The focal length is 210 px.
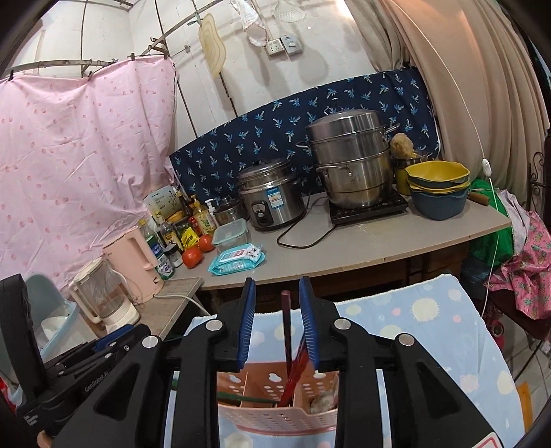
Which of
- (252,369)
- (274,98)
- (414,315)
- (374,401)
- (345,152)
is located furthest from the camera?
(274,98)

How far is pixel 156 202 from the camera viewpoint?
100.8 centimetres

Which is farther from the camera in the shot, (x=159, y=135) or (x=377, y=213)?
(x=159, y=135)

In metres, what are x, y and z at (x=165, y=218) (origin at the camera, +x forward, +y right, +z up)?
(1.029, -0.593, 0.070)

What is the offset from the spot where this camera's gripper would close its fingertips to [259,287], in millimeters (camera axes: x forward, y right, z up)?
(643, -65, -170)

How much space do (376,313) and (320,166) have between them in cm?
50.7

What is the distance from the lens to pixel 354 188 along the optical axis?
0.66m

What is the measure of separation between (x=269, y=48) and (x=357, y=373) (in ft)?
4.11

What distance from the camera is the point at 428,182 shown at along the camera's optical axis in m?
0.49

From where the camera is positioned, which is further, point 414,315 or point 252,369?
point 414,315

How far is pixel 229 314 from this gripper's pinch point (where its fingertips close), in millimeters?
48

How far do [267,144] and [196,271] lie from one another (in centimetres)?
67.6

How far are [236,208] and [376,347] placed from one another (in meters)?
1.04

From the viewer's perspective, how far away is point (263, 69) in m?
0.90

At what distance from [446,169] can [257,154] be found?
865 mm

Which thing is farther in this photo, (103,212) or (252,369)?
(103,212)

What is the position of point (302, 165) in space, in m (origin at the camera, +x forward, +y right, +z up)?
(1.025, 0.125, 0.327)

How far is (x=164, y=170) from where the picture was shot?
109.0cm

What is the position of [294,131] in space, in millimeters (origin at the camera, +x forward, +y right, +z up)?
(936, 84, 476)

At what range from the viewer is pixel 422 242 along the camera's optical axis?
0.49 metres

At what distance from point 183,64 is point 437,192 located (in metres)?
1.46

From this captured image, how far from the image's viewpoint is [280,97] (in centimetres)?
96.8

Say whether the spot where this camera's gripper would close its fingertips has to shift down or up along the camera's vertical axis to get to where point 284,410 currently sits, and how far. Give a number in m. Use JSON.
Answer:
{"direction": "down", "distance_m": 0.142}

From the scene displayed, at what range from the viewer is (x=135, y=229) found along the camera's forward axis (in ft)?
1.89

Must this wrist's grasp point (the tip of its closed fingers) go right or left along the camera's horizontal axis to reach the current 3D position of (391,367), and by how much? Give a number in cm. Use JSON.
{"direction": "right", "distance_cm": 4.0}

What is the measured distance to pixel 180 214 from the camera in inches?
41.83

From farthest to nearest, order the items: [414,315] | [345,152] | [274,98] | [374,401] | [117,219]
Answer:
[274,98] > [117,219] > [345,152] > [414,315] > [374,401]
